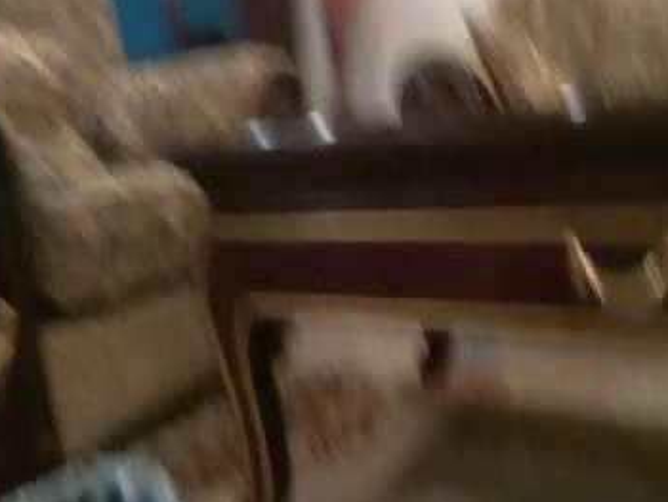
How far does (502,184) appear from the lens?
0.72 metres

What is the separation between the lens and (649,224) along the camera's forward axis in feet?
2.06

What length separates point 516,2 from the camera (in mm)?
2281

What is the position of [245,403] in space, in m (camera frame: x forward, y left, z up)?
(0.999, 0.138, -0.184)

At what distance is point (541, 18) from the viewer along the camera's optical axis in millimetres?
2223

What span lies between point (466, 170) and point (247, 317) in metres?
0.41

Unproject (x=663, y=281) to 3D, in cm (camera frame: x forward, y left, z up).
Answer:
(62.9, -35.6, -2.3)

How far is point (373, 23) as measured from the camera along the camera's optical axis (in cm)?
298.4

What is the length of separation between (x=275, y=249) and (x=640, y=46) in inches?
60.77

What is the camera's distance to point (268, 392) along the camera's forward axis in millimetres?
1010

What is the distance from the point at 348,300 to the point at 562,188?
1.042 ft

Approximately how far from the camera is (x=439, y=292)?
2.579ft

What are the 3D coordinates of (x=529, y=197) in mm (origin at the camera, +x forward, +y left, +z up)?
(703, -229, 47)

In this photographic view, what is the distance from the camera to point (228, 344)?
39.35 inches

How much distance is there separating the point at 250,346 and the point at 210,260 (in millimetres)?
117

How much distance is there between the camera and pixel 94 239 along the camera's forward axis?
49.93 inches
